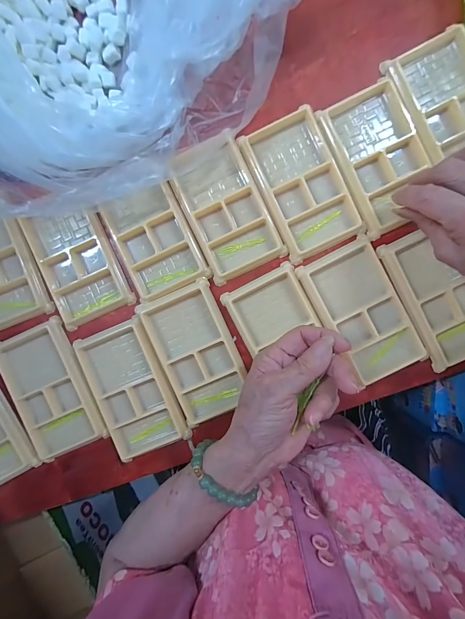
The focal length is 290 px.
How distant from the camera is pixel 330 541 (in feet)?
0.769

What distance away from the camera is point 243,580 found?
0.223 metres

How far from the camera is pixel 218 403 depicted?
307mm

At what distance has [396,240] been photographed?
28.8cm

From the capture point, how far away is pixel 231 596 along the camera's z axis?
0.209 m

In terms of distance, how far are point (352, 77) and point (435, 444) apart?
0.651 m

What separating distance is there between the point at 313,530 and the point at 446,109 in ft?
1.347

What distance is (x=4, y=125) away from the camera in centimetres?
23.8

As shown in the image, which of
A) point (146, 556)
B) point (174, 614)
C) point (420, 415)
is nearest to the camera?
point (174, 614)

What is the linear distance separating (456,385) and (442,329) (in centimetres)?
34.9

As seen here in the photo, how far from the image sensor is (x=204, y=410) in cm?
30.5

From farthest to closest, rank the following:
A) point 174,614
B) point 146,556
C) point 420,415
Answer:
point 420,415 > point 146,556 > point 174,614

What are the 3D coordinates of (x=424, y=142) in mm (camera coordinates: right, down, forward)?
(185, -162, 280)

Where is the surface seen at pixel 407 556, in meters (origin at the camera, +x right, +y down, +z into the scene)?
(0.129, 0.183, 0.215)

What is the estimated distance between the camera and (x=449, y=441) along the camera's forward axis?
569 mm

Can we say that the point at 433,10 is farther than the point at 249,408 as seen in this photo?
Yes

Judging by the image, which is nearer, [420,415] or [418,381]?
[418,381]

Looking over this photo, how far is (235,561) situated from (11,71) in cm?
46.5

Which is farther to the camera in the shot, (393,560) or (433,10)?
(433,10)

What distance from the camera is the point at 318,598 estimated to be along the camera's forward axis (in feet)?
0.629

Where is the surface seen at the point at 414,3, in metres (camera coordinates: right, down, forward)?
(0.178, -0.300, 0.285)

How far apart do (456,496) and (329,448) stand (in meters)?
0.438

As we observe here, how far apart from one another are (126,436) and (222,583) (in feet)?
0.515
